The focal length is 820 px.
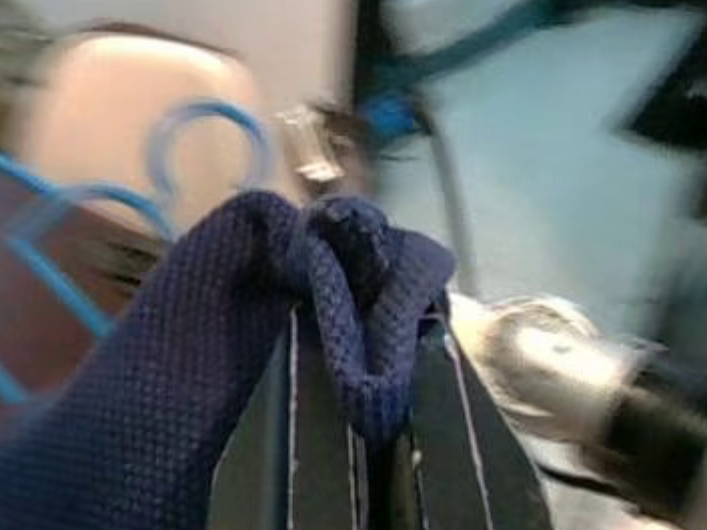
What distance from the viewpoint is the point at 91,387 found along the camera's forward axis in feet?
0.328

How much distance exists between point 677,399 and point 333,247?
265 mm

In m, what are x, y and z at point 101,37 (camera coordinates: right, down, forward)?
(-0.267, -0.241, 0.832)

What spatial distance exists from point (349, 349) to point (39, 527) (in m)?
0.045

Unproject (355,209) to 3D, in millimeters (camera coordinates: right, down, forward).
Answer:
(0, -7, 100)

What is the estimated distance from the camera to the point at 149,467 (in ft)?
0.309

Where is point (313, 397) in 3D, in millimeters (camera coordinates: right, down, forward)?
(-4, 13, 79)

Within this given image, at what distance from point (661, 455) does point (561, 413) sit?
0.039m

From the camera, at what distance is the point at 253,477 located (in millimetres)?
74

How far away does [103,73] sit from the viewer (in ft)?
2.714

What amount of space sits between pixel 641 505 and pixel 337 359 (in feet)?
0.967

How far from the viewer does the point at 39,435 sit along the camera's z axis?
0.101 metres

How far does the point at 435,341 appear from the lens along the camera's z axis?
87 mm

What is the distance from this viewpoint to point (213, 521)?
0.236ft

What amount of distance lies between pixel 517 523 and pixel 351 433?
0.016 meters

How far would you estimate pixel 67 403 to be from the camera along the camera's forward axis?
0.332 ft

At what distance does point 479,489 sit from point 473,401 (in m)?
0.010

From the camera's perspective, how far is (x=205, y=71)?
794 millimetres
